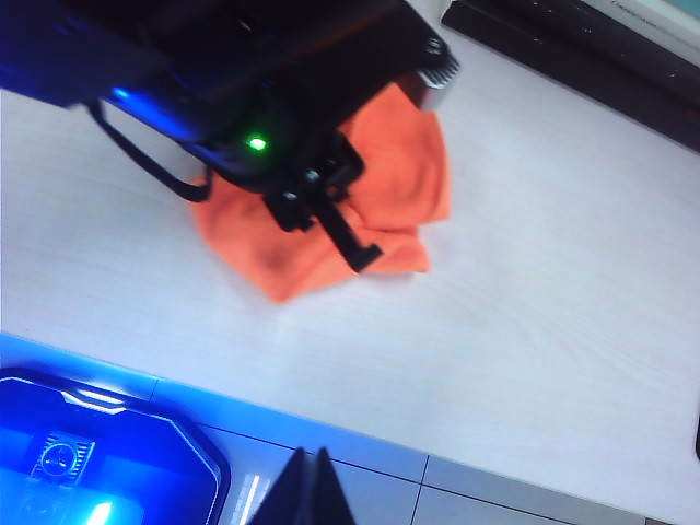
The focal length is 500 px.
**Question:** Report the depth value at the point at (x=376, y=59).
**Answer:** 21.2 centimeters.

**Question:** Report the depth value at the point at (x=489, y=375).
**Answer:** 37.7 centimeters.

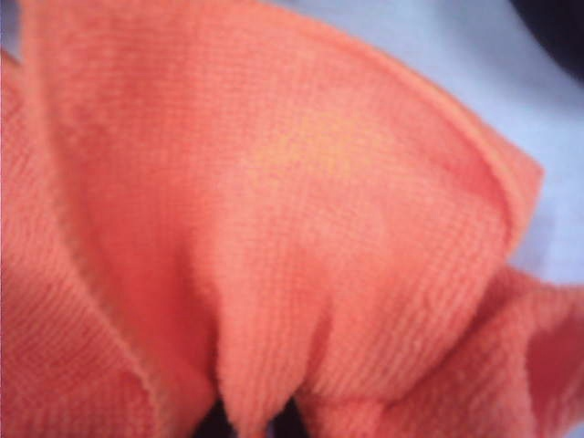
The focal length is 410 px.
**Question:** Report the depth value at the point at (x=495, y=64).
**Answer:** 10.7 centimeters.

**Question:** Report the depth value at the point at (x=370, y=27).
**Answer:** 10.8 centimeters.

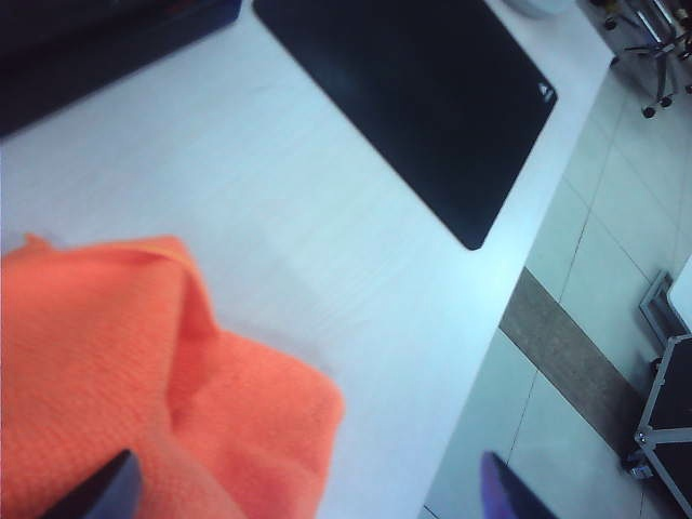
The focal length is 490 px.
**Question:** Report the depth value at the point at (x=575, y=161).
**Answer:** 224.4 centimeters.

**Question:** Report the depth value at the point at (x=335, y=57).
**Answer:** 40.5 centimeters.

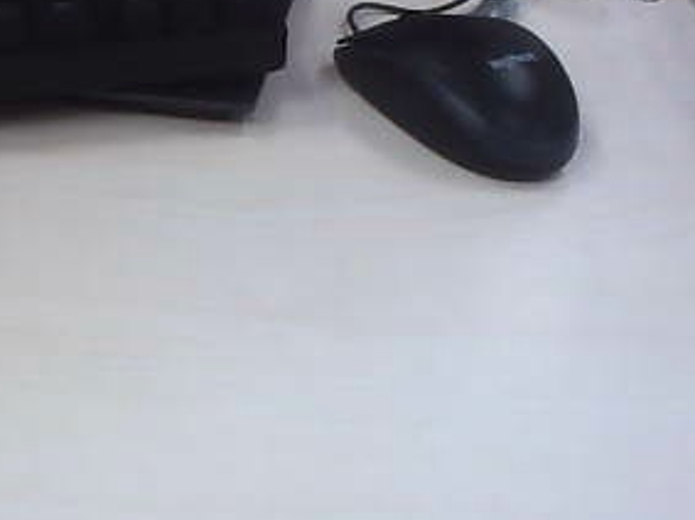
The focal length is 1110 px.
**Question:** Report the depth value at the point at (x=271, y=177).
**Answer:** 39.4 centimeters.

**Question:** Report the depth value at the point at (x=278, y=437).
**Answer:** 29.3 centimeters.

